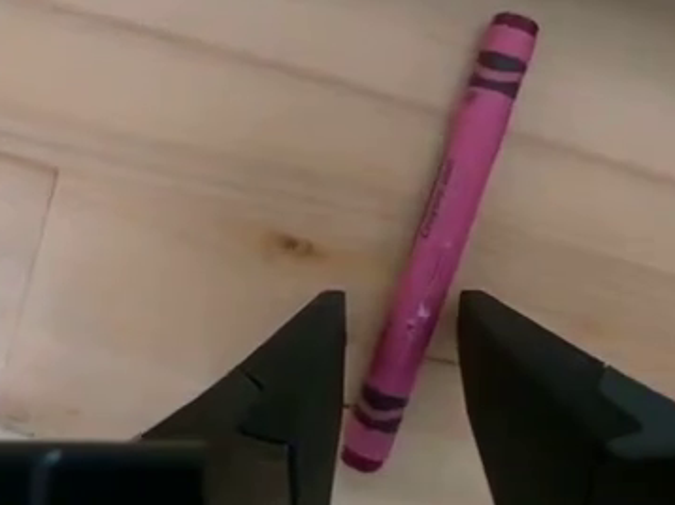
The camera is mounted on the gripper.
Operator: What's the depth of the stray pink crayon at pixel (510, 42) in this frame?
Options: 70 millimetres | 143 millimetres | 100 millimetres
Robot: 100 millimetres
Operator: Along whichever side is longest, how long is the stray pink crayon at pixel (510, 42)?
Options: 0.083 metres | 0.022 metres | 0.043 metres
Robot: 0.083 metres
